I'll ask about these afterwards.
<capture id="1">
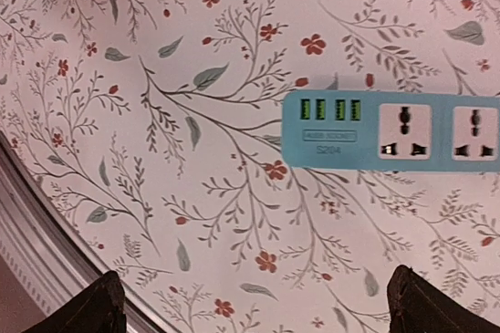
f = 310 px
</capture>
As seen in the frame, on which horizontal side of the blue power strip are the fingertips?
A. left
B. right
A

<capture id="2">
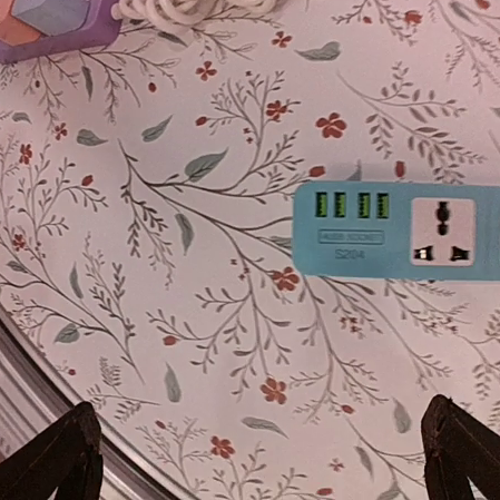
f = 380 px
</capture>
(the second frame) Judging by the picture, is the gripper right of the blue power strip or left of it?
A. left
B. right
A

